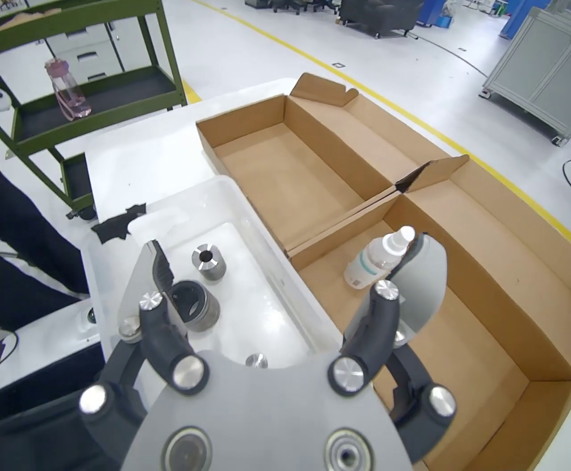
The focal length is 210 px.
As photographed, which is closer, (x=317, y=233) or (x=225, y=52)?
(x=317, y=233)

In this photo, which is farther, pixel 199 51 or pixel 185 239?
pixel 199 51

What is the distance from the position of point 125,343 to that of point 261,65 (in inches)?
108.01

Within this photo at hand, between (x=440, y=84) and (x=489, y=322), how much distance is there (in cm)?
279.7

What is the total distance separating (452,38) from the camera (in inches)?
114.53

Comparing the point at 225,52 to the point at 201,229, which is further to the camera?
the point at 225,52

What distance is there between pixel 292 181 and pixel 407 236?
25.9cm

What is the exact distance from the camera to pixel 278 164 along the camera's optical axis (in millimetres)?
439

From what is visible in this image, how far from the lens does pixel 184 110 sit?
54.7 centimetres

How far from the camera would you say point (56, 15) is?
0.530 m

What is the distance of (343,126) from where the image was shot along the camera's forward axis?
44.3 centimetres

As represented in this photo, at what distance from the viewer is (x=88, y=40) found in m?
1.318

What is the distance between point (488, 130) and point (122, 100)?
260.1 cm

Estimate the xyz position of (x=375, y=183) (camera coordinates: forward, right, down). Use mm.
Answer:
(354, 172, -76)

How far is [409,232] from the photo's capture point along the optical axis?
19.7 cm

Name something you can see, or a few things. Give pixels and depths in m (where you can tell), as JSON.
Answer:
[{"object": "black ring", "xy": [194, 304]}, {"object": "sleeve", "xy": [208, 265], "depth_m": 0.280}]

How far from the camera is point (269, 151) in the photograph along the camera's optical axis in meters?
0.458

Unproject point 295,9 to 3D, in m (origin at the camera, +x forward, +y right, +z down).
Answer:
(3.457, 0.402, -3.810)
